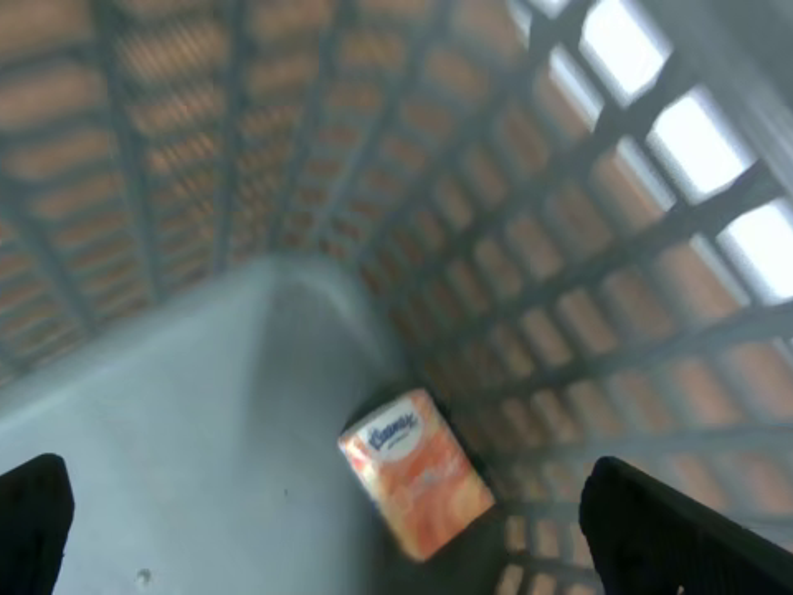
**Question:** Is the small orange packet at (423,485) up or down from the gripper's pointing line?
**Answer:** down

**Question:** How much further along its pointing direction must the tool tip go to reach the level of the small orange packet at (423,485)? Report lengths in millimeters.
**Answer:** 139 mm

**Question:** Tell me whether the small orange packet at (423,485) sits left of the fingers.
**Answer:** no

